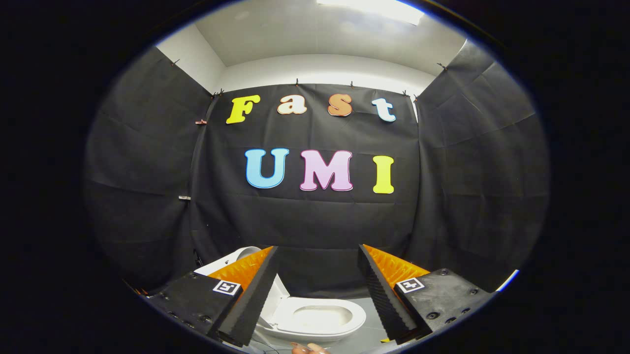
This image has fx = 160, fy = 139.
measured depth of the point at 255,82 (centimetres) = 130.2
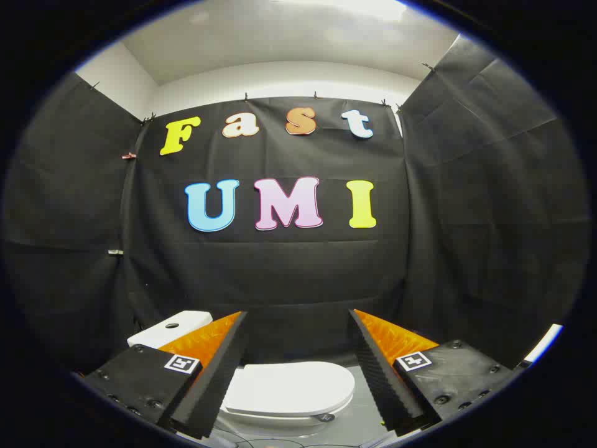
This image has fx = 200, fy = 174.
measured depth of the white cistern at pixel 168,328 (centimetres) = 42.3
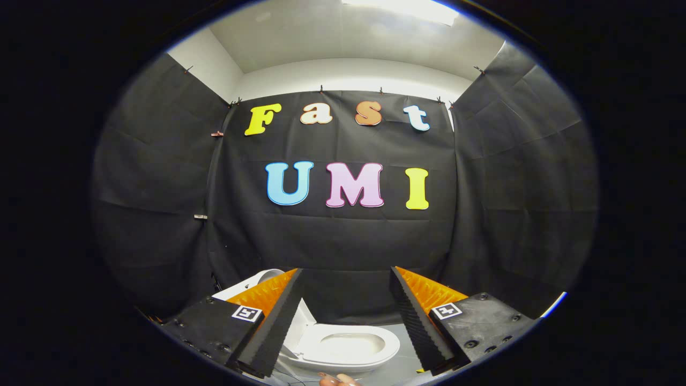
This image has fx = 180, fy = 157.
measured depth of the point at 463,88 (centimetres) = 128.9
